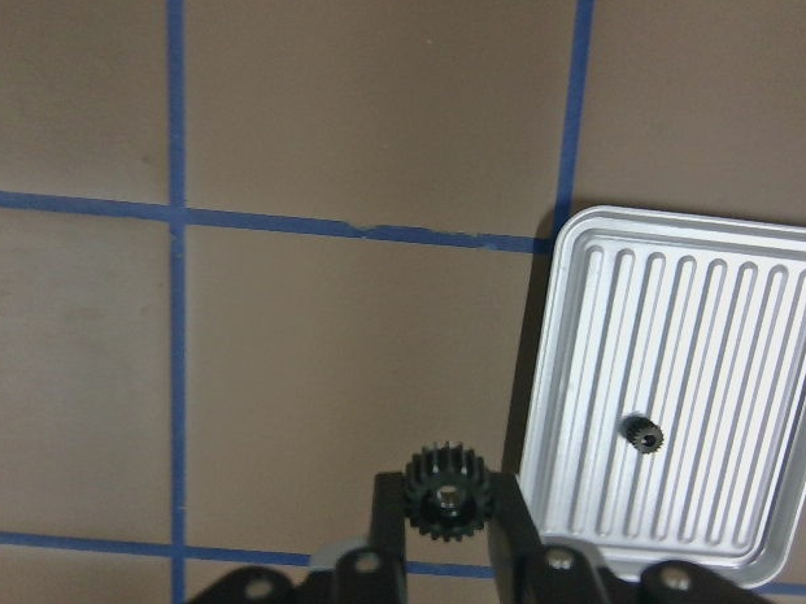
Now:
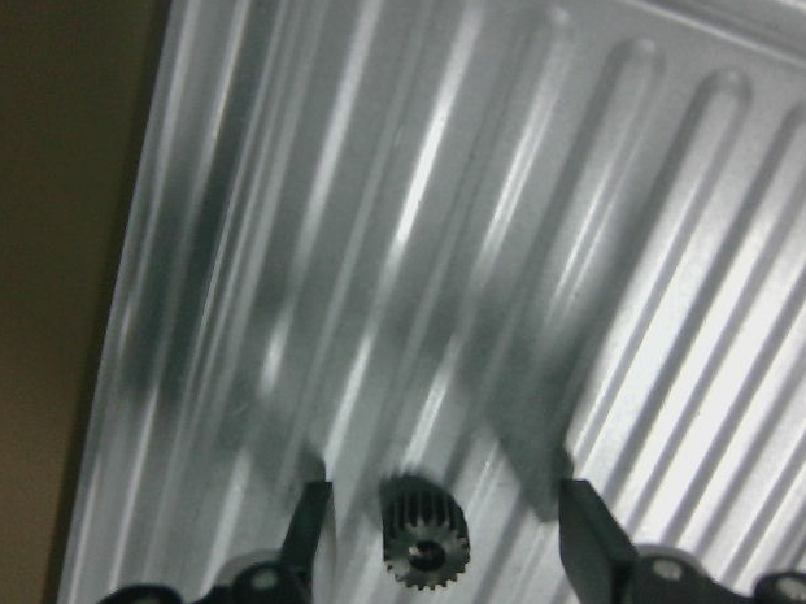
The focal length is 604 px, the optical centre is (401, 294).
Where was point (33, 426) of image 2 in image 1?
[492, 424]
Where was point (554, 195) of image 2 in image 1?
[668, 307]
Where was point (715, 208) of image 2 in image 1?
[723, 299]
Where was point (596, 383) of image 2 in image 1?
[695, 367]
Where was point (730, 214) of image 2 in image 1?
[729, 301]
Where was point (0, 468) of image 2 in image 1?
[479, 443]
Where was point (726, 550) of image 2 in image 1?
[757, 420]
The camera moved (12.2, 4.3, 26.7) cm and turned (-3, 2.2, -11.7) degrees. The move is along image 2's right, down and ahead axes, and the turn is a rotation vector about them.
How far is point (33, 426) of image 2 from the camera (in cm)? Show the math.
Match in image 1: (492, 424)
Lens distortion: small
Corrected for the turn = (492, 424) rotated by (3, -2.2, 11.7) degrees = (443, 404)
Shift in x = 443 - 33 = 410 px
Pixels from centre = 443 - 401 = 42 px
Depth = (focal length * move right - pixels from centre * move ahead) / shift = (604 * 12.2 - 42 * 26.7) / 410 = (7368.8 - 1121.4) / 410 = 6247.4 / 410 = 15.2 cm
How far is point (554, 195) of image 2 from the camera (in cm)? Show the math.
Match in image 1: (668, 307)
Lens distortion: small
Corrected for the turn = (668, 307) rotated by (3, -2.2, 11.7) degrees = (636, 326)
Shift in y = 326 - 195 = 131 px
Pixels from centre = 326 - 294 = 32 px
Depth = (focal length * move down - pixels from centre * move ahead) / shift = (604 * 4.3 - 32 * 26.7) / 131 = (2597.2 - 854.4) / 131 = 1742.8 / 131 = 13.3 cm
